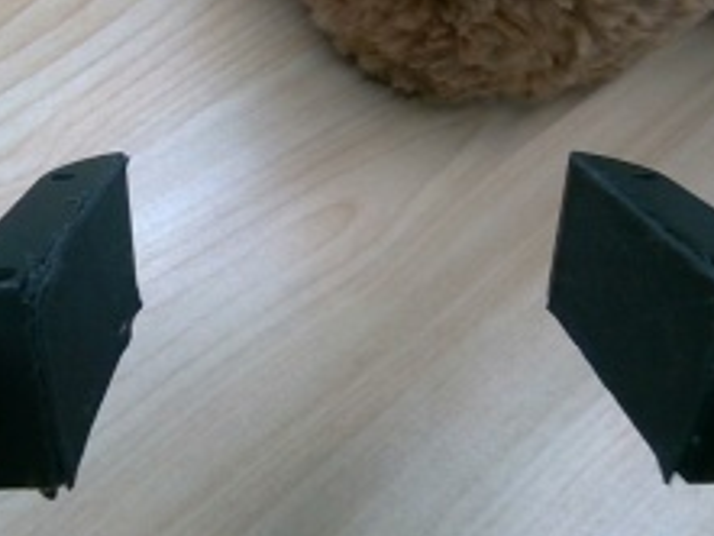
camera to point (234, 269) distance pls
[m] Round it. It's about 0.17 metres away.
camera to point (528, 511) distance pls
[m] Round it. It's about 0.15 metres away.
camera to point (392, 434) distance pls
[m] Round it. It's about 0.16 metres away.
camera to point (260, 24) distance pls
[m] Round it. It's about 0.21 metres away.
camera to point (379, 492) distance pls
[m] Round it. It's about 0.15 metres away.
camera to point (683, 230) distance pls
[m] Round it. It's about 0.09 metres away.
